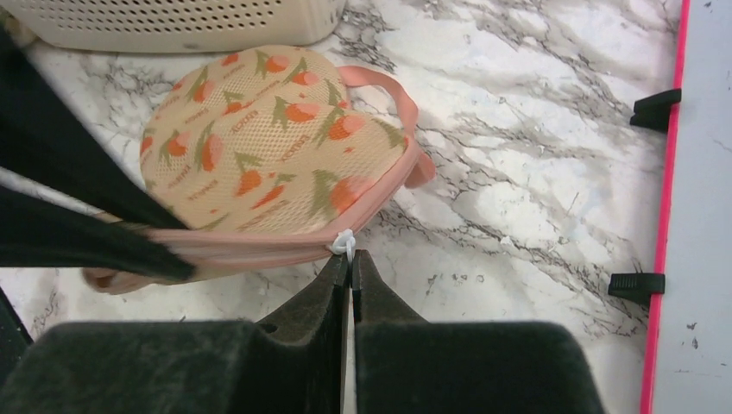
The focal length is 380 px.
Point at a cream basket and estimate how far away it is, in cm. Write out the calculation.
Location: (138, 26)
Edge pixels: (28, 26), (335, 26)
Size in the image = 335 - 28 = 307 px
Physical size: about 31.0 cm
Depth = focal length * physical size / size in the image = 380 * 31.0 / 307 = 38.4 cm
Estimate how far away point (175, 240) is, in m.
0.12
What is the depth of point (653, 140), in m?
0.31
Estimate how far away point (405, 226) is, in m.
0.30
